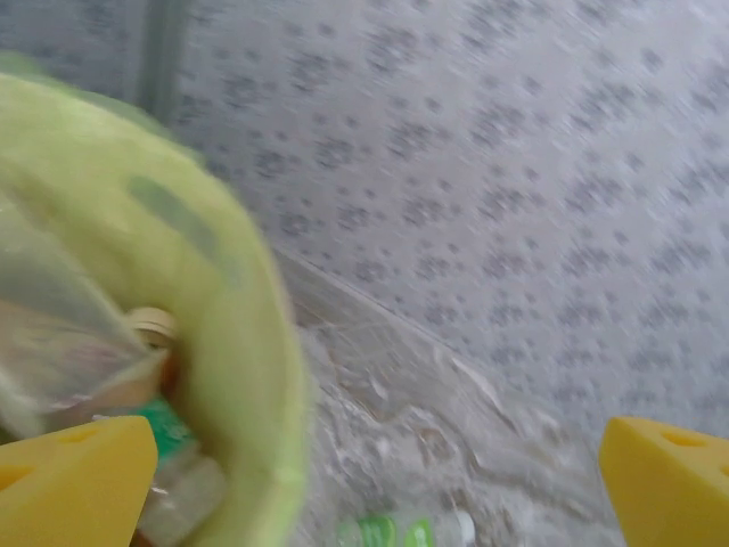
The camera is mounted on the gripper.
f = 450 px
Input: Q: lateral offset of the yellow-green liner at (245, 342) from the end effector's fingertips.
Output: 6.1 cm left
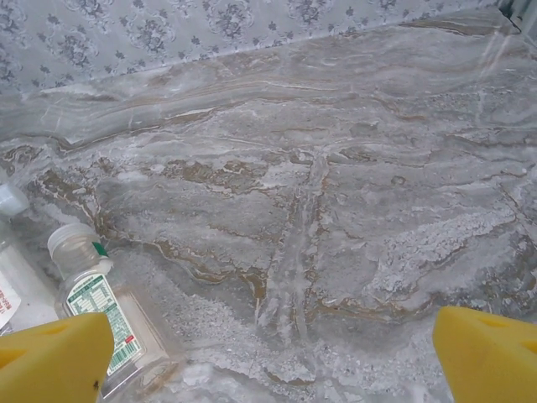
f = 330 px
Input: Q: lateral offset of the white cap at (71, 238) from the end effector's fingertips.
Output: 17.7 cm left
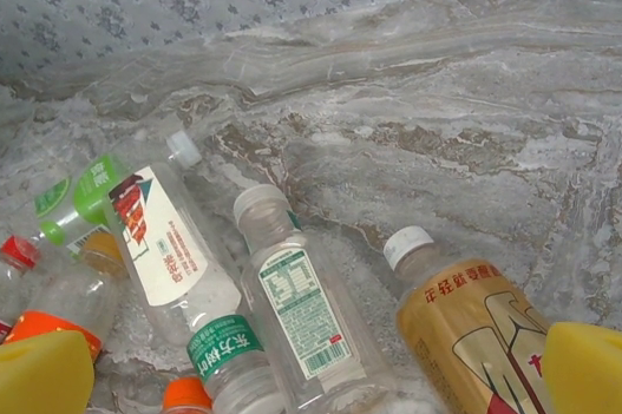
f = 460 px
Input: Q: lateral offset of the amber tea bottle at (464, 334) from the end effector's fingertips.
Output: 7.0 cm right
